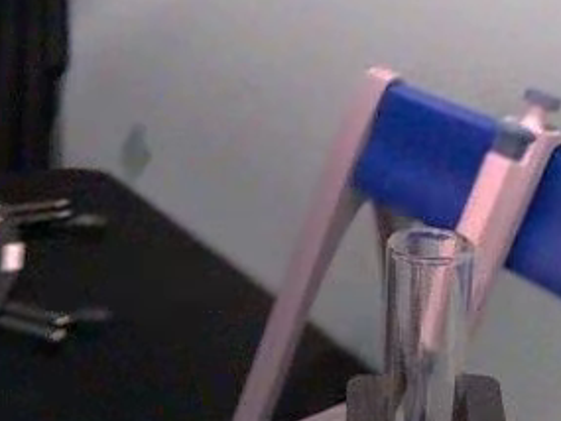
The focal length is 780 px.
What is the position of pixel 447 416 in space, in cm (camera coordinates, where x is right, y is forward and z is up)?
(3.1, 14.2, -3.8)

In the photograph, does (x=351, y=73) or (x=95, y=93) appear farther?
(x=95, y=93)

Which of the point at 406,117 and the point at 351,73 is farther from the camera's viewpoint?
the point at 351,73

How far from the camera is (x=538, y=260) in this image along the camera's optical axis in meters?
0.37

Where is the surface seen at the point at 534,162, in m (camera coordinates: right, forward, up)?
(0.120, 0.356, 0.023)

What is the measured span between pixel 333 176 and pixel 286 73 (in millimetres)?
260

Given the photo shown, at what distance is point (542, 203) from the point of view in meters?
0.37

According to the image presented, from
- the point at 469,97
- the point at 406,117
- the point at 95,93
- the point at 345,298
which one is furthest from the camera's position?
the point at 95,93

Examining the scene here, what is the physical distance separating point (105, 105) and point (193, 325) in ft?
1.38

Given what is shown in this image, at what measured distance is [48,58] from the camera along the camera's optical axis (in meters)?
1.07

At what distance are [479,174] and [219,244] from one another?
512 mm

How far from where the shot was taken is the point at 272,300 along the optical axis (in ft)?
2.49

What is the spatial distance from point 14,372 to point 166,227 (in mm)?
295

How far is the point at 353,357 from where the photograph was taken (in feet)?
2.23

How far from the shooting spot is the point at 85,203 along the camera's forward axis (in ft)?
3.05

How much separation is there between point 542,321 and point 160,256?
0.42 metres

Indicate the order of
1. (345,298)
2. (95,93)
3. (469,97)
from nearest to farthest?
(469,97)
(345,298)
(95,93)

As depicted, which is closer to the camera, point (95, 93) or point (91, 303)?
point (91, 303)

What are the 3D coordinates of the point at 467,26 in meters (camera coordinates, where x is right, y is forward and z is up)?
(0.134, 0.538, 0.132)

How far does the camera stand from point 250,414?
0.52 metres

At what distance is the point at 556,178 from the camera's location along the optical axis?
0.37 meters

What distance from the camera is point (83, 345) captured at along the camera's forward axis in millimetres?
662

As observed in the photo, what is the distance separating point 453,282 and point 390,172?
0.32 meters
